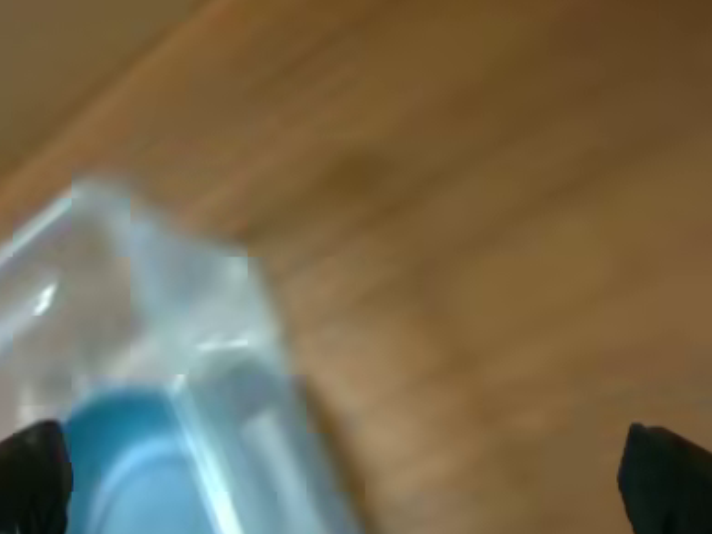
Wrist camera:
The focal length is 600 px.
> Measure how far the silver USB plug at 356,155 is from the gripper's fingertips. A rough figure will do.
I don't see the silver USB plug anywhere in the frame.
